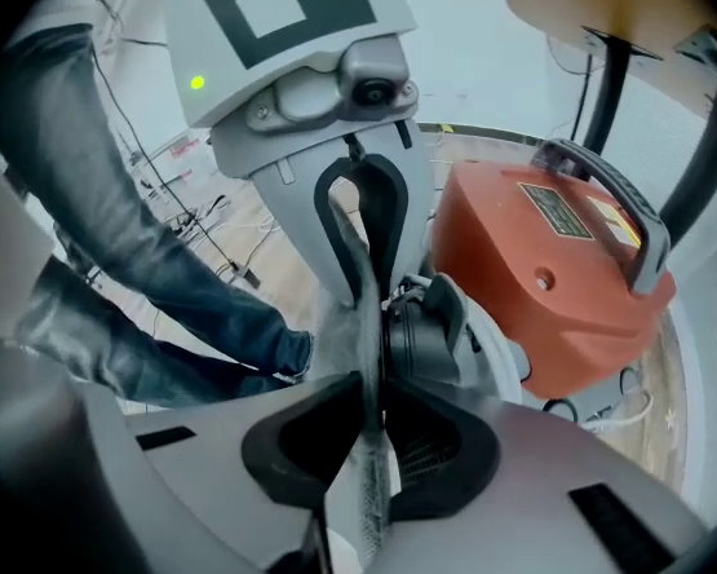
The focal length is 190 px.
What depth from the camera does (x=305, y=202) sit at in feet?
0.296

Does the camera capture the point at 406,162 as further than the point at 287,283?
No

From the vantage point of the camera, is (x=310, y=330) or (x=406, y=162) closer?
(x=406, y=162)

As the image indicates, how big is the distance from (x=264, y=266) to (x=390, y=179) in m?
0.775

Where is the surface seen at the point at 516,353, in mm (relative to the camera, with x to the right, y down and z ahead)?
(92, 40, 91)

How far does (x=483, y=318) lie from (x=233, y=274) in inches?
36.15

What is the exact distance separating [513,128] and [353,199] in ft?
5.087

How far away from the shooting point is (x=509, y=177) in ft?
0.368

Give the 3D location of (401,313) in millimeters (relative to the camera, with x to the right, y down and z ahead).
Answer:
(27, 17, 121)

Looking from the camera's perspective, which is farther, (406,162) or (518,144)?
(518,144)

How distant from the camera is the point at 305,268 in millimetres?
700

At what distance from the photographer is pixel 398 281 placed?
0.127 meters

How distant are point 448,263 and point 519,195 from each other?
2.81 inches

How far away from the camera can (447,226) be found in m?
0.129

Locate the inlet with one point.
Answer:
(426, 331)

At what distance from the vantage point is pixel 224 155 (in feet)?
0.226

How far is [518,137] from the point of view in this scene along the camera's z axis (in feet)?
3.424

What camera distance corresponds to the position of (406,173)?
0.095 m
